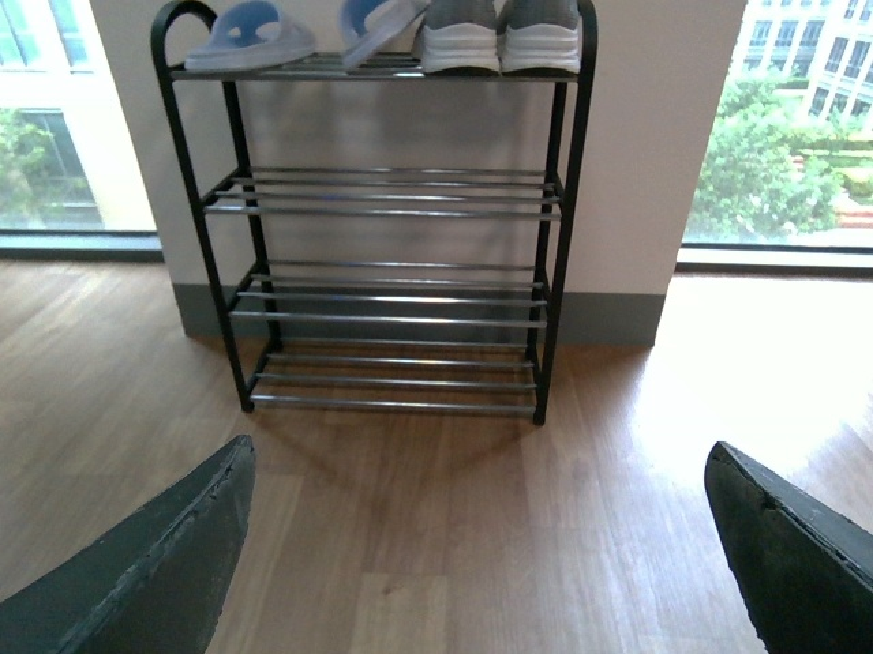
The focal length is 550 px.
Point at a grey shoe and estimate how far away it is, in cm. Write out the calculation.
Position in the image: (538, 30)
Endpoints: (499, 36), (579, 36)
Span in the image = 579 − 499 = 80 px
Real span ≈ 8.2 cm
Depth = focal length × real span / span in the image = 550 × 8.2 / 80 = 56.4 cm
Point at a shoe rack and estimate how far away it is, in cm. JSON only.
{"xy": [495, 339], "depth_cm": 106.1}
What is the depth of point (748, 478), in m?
0.087
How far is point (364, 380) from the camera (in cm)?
92.1
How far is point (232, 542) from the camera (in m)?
0.089
